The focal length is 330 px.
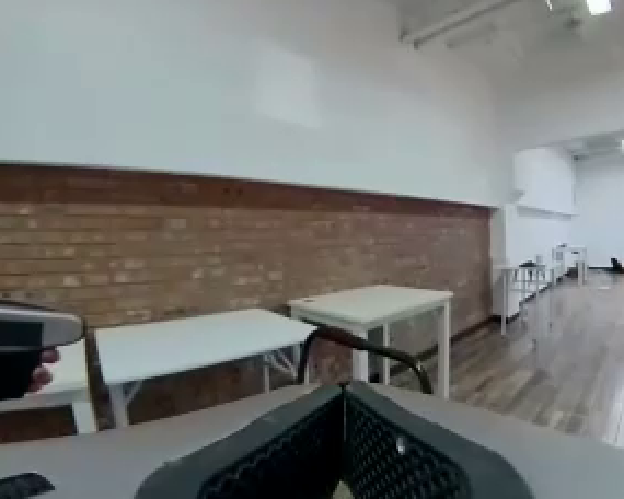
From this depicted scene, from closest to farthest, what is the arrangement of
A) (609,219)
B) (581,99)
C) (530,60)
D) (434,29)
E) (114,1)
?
1. (114,1)
2. (434,29)
3. (581,99)
4. (530,60)
5. (609,219)

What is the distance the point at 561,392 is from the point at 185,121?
9.022 feet

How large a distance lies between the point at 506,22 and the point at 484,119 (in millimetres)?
1068

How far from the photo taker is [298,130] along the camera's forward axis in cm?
174.9

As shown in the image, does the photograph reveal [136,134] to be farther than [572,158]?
No

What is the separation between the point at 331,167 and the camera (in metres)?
1.895

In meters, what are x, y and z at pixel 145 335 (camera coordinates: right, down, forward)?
(-0.655, 0.343, 1.234)

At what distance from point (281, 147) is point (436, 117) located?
1.658 meters

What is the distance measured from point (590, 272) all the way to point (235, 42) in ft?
22.995

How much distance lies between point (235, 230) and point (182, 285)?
38.0 centimetres

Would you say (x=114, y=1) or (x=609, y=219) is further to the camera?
(x=609, y=219)

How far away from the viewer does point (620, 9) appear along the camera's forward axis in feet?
6.469

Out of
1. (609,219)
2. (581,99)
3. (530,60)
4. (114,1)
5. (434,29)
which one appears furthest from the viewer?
(609,219)

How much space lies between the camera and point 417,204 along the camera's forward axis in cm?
264.4

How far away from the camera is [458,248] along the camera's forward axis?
3.073 meters

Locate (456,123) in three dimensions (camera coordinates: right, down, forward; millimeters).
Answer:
(1353, -1183, 2805)

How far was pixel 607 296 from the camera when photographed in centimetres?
391.7

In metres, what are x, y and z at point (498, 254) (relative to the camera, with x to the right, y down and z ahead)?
(2.142, 0.085, 3.485)

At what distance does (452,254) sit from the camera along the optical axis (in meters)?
2.992

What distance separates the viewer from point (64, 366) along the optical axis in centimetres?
85.9

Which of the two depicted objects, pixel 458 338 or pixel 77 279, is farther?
pixel 458 338

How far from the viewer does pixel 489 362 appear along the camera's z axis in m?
2.492

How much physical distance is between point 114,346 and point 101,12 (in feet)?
4.440
